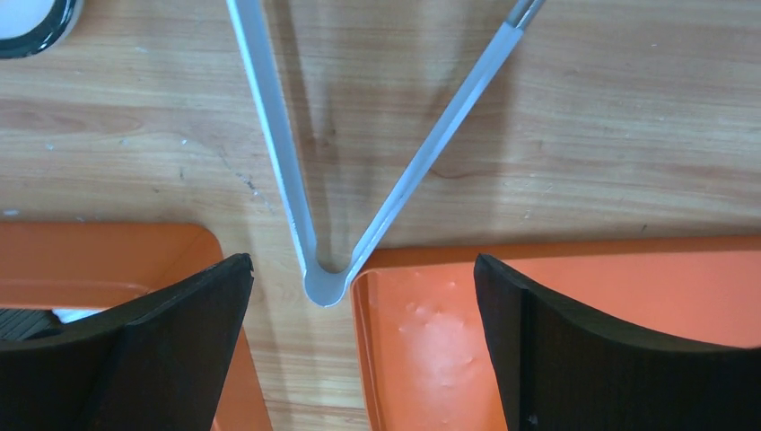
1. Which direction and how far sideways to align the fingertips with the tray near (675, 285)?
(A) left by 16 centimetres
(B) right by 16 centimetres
B
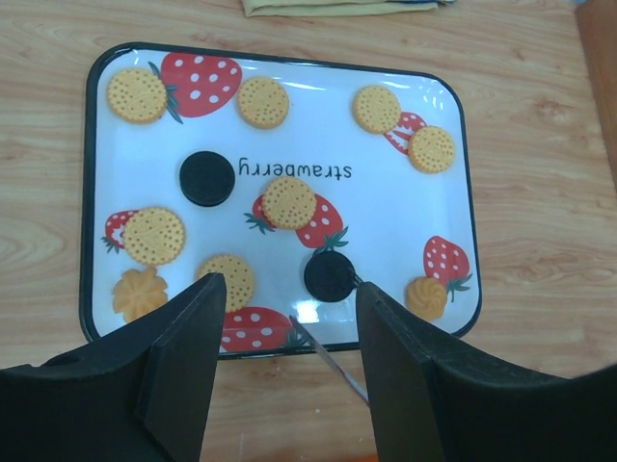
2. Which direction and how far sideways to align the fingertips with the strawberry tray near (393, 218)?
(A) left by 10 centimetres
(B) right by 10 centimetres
B
